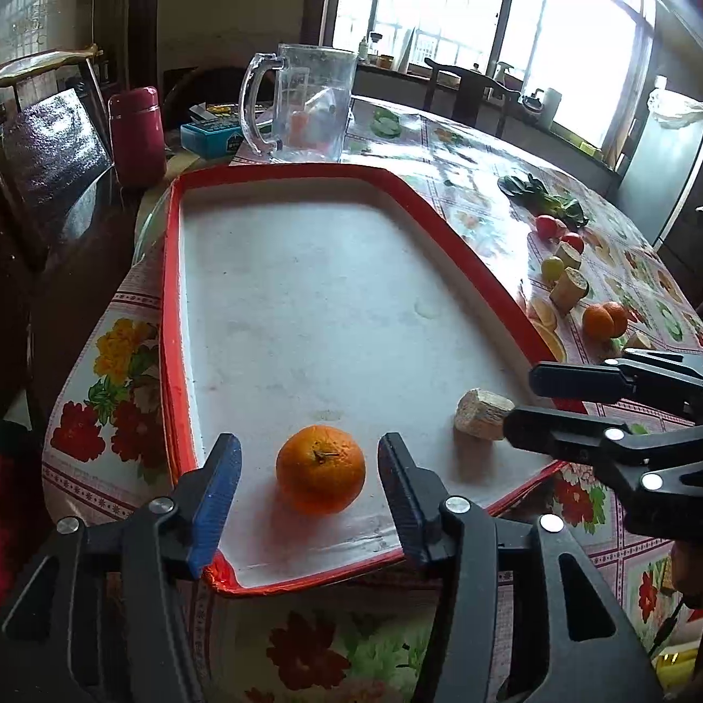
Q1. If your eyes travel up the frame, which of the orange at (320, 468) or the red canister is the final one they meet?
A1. the red canister

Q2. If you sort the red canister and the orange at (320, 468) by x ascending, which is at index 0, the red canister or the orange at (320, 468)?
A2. the red canister

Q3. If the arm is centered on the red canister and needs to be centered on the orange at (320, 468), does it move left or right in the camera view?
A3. right

